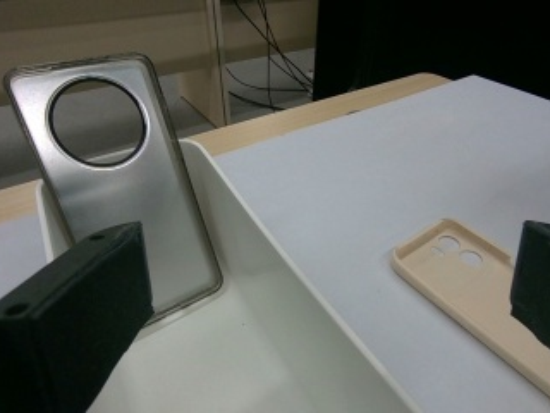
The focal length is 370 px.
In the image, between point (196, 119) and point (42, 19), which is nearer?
point (42, 19)

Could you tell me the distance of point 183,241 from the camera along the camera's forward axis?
0.839 feet

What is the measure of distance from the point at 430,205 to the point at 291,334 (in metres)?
0.22

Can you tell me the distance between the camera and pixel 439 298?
0.832ft

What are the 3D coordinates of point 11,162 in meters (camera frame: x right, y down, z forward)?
(-1.174, -0.196, 1.727)

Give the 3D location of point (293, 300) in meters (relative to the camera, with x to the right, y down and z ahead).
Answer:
(0.009, 0.045, 0.180)

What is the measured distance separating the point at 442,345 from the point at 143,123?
23.8 cm

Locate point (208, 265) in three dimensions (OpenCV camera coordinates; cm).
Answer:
(-4.6, 4.2, 26.5)

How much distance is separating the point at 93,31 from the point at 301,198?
137.0 cm

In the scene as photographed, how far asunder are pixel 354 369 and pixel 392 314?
11.7cm

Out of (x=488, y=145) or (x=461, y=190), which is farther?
(x=488, y=145)

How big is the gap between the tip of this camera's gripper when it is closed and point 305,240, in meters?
0.20

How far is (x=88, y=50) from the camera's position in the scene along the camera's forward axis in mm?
1398

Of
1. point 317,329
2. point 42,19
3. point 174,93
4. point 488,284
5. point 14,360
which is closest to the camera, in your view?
point 14,360

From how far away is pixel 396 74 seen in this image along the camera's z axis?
143.8 cm

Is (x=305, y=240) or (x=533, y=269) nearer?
(x=533, y=269)

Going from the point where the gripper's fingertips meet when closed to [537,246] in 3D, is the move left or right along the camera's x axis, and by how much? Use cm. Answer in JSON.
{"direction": "right", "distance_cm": 4.0}

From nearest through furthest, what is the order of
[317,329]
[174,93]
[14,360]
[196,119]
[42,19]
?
[14,360]
[317,329]
[42,19]
[196,119]
[174,93]

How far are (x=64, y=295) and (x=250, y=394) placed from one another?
176 mm

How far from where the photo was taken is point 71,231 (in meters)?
0.22

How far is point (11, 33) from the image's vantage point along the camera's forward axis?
4.166 ft

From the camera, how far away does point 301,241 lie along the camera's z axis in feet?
1.02

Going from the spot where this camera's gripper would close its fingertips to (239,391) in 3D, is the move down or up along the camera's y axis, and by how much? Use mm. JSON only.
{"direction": "down", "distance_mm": 99}

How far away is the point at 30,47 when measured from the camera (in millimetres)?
1311

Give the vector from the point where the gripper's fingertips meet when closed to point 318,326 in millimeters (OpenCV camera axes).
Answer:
(1, 46, 51)

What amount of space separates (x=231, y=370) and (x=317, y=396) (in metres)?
0.06

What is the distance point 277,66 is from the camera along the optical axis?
1.97m
